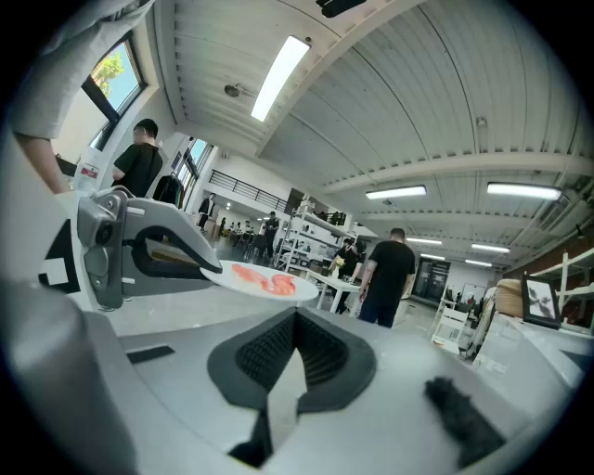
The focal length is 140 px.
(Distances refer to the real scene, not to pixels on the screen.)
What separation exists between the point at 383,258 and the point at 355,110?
1773 mm

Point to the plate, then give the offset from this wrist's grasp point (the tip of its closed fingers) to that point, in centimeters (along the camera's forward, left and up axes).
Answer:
[264, 279], offset (6.4, 3.7, -0.2)

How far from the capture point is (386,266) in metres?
1.24

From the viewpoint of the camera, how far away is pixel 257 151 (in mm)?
2519

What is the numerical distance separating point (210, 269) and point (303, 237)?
124.34 inches

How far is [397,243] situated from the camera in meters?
1.26

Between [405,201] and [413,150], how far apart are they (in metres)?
1.52

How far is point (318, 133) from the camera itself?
185.3cm

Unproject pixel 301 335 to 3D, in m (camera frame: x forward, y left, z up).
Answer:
(0.095, -0.002, -0.076)

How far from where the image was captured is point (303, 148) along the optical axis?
232.5 cm

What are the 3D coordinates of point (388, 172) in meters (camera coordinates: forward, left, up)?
(2.083, -1.565, 1.126)

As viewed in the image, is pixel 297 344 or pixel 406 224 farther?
pixel 406 224

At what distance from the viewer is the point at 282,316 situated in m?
0.09

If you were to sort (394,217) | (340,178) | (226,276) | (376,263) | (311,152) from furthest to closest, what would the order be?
(394,217) → (340,178) → (311,152) → (376,263) → (226,276)

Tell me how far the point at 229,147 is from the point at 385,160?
289.8cm

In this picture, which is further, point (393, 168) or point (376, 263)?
point (393, 168)

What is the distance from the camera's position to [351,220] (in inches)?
159.29

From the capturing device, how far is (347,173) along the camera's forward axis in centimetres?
266.7
